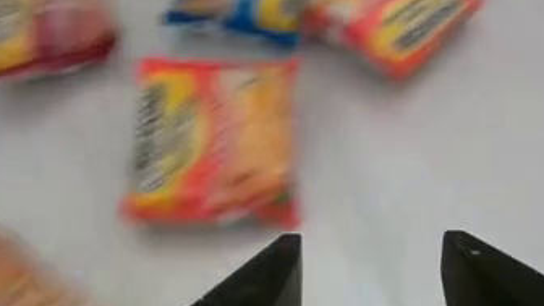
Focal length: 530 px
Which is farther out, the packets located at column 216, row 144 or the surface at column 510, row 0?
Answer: surface at column 510, row 0
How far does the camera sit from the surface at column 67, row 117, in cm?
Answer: 42.1
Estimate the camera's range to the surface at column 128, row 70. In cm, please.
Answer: 45.4
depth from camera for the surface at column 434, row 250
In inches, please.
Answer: 13.3
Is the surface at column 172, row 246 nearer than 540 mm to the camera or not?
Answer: yes
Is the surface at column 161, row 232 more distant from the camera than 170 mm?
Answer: yes
